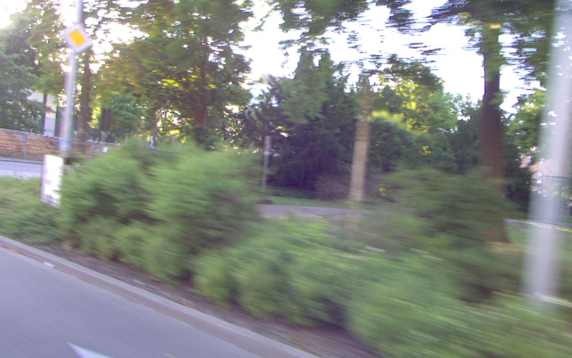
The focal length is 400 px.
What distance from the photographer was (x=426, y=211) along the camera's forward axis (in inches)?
246

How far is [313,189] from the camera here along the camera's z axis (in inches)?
1097

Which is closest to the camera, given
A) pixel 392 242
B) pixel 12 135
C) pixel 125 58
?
pixel 392 242

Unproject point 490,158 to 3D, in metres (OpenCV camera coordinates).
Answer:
(6.09, -0.59, 11.61)

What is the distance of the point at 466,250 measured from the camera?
6116mm

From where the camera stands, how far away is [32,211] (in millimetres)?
6979

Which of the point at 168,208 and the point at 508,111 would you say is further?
the point at 508,111

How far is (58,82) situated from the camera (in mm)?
10443

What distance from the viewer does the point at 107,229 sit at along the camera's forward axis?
5710mm

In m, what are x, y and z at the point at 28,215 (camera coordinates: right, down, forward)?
(-4.15, 0.56, 6.66)

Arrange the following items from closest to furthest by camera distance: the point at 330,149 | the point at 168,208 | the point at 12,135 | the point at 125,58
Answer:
the point at 168,208
the point at 125,58
the point at 330,149
the point at 12,135

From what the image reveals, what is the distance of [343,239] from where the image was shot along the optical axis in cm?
555

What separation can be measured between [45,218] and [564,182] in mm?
7309

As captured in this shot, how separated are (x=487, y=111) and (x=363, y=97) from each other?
6841mm

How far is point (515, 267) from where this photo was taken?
5.39 m

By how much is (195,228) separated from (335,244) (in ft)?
5.85

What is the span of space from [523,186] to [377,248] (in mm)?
34455

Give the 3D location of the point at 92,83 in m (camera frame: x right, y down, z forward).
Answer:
(-5.67, -2.70, 12.08)

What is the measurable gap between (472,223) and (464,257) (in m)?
0.61

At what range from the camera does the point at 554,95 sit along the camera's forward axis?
3868 mm

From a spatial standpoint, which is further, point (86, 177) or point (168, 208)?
point (86, 177)

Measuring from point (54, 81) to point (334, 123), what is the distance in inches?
594
